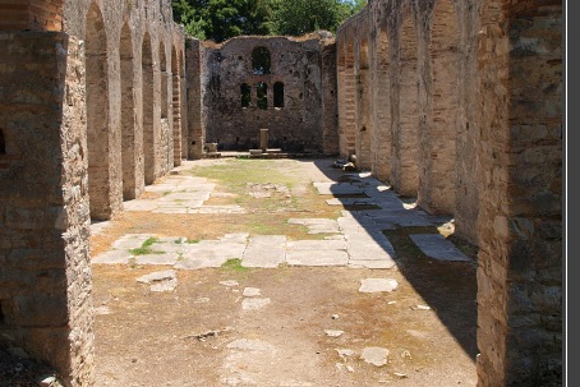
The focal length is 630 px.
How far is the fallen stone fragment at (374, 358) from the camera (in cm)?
613.7
